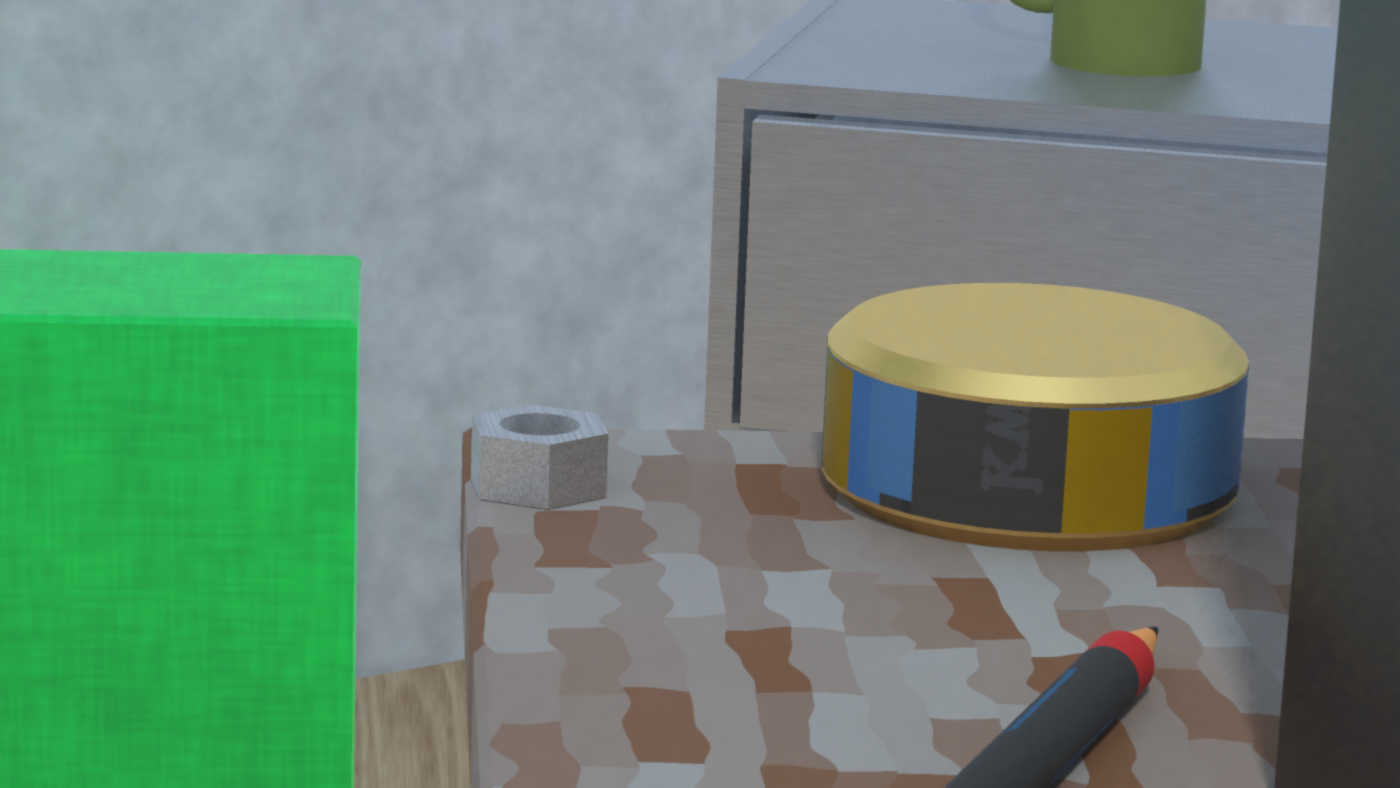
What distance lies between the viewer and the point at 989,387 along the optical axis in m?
0.70

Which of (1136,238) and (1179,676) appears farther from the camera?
(1136,238)

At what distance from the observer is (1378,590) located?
19.87 inches

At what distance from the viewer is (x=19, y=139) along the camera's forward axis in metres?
2.78

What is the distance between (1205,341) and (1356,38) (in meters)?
0.20

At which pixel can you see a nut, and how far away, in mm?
(539, 456), 722 mm

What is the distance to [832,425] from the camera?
2.404ft

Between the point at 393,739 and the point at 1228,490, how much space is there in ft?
7.37

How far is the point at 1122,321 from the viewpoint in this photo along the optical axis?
0.75m

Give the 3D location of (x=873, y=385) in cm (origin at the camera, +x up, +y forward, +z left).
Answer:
(0.2, 71.5, -3.4)

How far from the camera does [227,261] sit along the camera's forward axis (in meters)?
2.39

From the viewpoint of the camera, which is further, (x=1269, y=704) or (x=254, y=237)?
(x=254, y=237)

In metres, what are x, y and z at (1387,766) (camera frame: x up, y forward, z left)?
(-0.050, 0.494, -0.093)

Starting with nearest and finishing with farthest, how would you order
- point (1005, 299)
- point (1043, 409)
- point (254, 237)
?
point (1043, 409) → point (1005, 299) → point (254, 237)

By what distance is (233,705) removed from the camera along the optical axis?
7.575 ft

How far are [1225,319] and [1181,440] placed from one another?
0.83m

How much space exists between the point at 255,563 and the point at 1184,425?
162.3 centimetres

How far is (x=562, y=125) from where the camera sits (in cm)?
304.4
